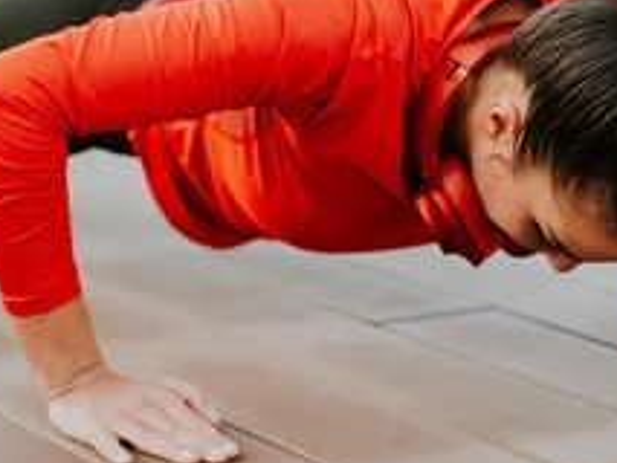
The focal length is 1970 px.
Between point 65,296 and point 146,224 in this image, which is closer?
point 65,296

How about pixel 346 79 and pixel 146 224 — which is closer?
pixel 346 79

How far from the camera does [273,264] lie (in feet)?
8.73

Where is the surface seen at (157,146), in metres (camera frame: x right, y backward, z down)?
(-0.17, -2.30, -0.10)

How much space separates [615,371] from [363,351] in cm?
29

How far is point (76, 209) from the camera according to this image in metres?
3.03

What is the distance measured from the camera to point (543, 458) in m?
1.87

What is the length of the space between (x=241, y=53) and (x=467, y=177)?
0.80 ft

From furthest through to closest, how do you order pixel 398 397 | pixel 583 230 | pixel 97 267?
pixel 97 267 > pixel 398 397 > pixel 583 230

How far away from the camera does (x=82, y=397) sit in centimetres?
191

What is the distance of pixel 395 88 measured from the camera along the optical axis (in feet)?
6.20

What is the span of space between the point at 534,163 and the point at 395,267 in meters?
0.97

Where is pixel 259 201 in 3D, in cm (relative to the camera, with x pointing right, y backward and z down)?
(-5, -216, -3)

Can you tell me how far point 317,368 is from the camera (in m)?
2.17

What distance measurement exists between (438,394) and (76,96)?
528 millimetres

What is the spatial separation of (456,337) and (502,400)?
259 mm

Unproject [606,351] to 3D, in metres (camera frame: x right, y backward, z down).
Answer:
(0.34, -2.25, 0.14)

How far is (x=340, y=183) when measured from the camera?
206 centimetres

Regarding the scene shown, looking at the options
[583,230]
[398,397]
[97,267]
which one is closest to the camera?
[583,230]

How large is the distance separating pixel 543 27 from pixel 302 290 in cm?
85

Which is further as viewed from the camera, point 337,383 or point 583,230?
point 337,383

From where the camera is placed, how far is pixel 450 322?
2380 millimetres

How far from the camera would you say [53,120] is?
5.97 feet
